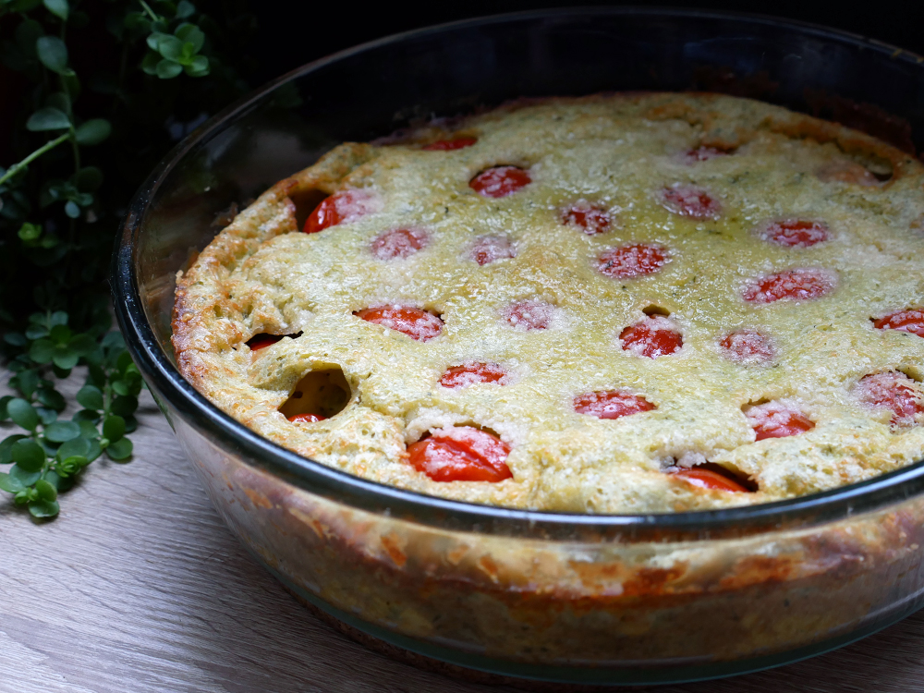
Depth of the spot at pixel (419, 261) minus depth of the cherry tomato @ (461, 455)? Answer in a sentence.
The spot at pixel (419, 261) is 0.073 metres farther back.

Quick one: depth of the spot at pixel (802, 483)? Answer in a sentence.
It's 0.368 metres away.

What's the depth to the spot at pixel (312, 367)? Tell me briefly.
Somewhere near 0.412 metres.

